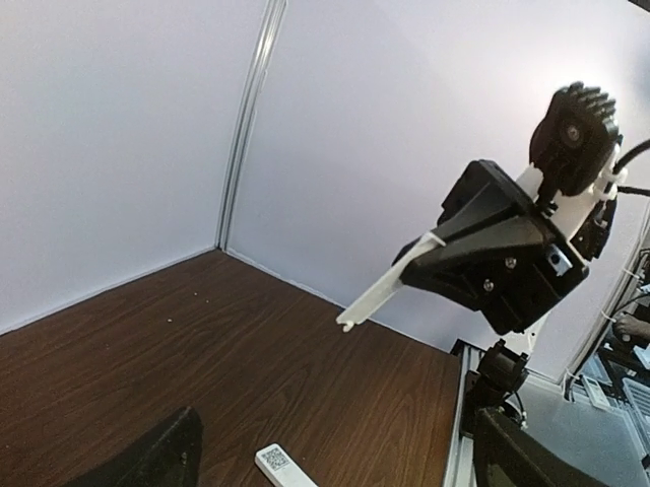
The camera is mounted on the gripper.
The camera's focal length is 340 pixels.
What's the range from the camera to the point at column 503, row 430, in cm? 7.4 centimeters
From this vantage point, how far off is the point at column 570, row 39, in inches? 20.2 inches
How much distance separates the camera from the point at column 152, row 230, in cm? 70.8 centimeters
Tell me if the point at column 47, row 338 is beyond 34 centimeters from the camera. Yes
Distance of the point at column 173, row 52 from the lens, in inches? 22.1 inches
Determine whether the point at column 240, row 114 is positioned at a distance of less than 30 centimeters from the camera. No
